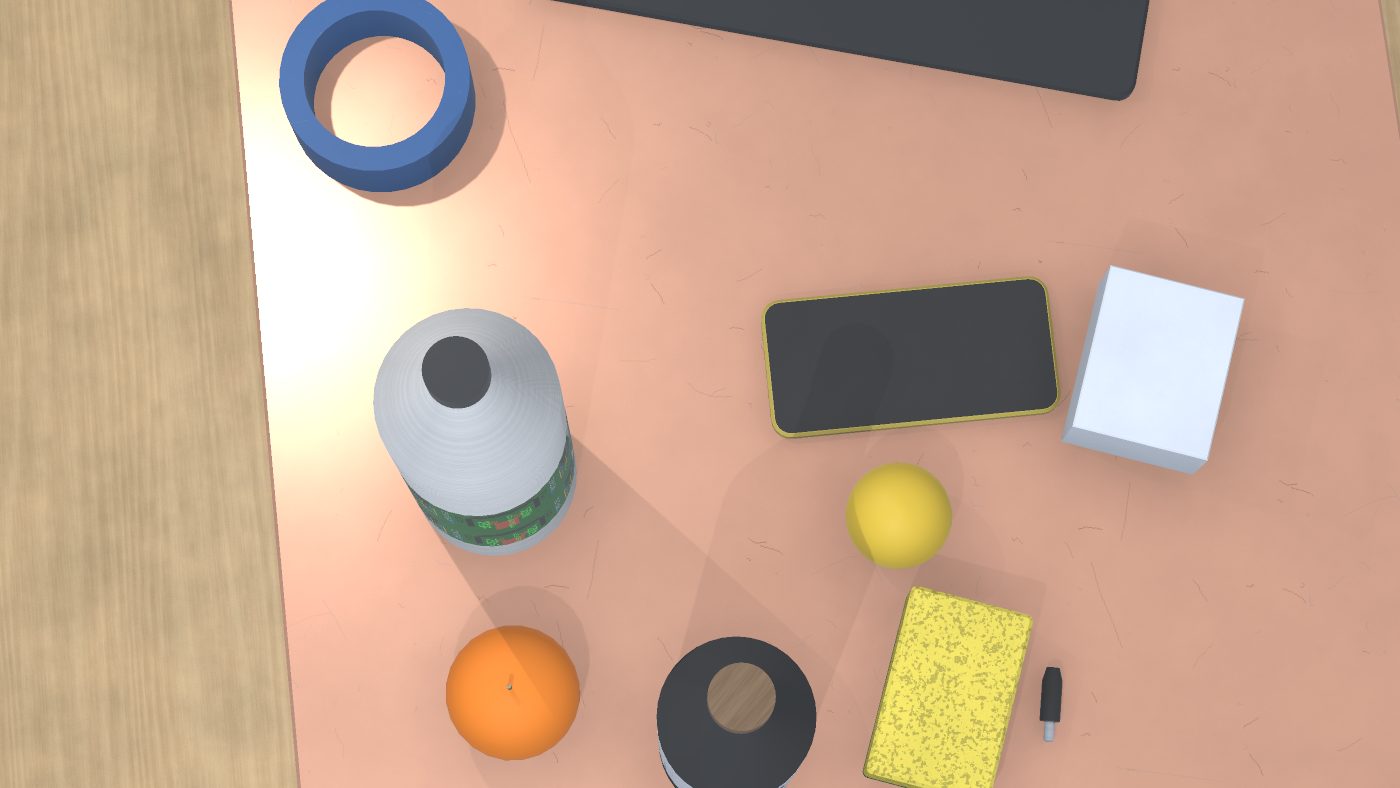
- the box located at [1153, 370] distance from viewpoint: 1.65 m
- the point at [418, 522] distance from viewpoint: 1.68 m
- the plug located at [1051, 701] distance from viewpoint: 1.66 m
